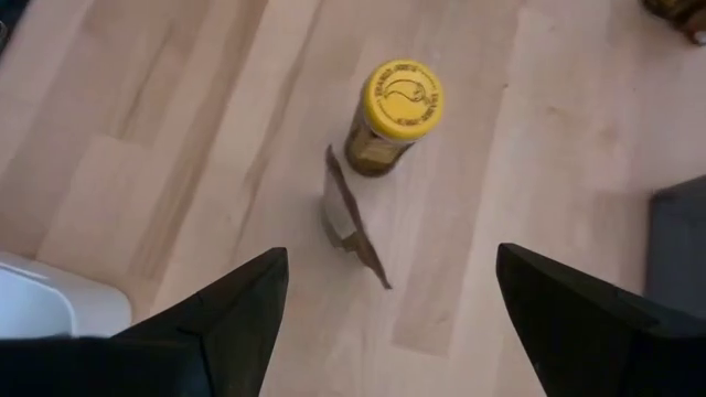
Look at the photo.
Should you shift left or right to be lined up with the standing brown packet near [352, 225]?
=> Hmm, left.
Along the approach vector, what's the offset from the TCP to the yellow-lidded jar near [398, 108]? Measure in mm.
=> Around 117 mm to go.
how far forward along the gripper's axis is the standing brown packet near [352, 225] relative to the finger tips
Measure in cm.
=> 9 cm from the fingertips.
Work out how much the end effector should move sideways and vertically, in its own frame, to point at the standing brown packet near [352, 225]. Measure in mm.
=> The gripper should go 12 mm to the left and 29 mm down.
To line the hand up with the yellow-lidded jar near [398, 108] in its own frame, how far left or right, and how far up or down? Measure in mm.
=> To line the gripper up with the yellow-lidded jar near [398, 108] in its own frame, it should move 15 mm to the right and 33 mm up.
